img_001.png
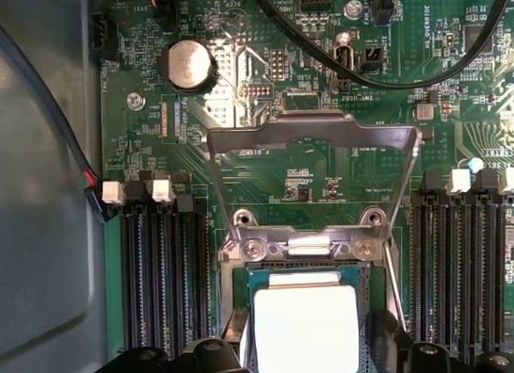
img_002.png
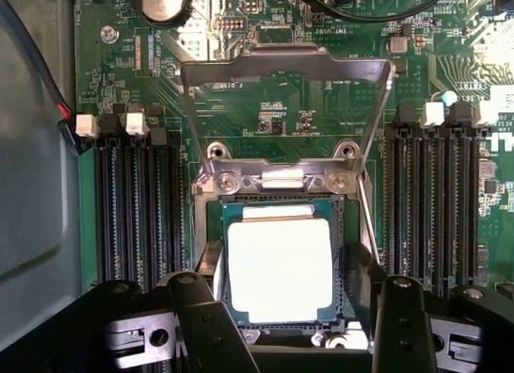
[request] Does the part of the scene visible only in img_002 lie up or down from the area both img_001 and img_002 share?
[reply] Down.
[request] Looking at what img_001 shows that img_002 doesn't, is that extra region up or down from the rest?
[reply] Up.
